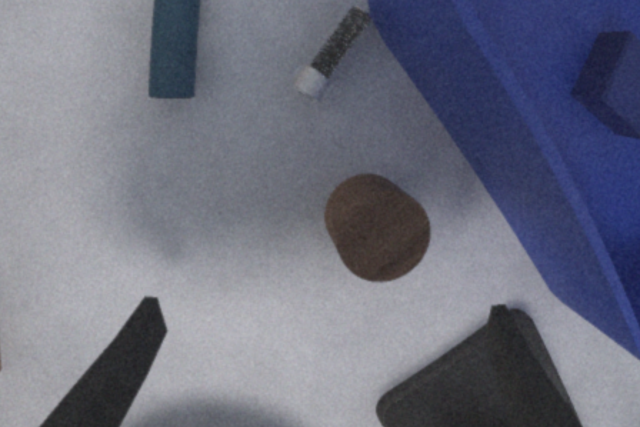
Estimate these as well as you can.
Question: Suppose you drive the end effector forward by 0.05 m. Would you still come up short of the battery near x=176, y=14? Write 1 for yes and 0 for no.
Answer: 0

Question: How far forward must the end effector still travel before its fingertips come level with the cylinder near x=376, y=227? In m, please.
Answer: About 0.02 m

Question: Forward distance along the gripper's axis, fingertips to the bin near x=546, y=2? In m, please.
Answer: About 0.07 m

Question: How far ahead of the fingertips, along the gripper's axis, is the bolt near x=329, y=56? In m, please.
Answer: About 0.04 m

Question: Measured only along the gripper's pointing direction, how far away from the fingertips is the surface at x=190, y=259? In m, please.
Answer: About 0.03 m

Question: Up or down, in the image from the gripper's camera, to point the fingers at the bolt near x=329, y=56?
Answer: Up

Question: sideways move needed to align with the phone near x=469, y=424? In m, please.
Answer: Right by 0.06 m

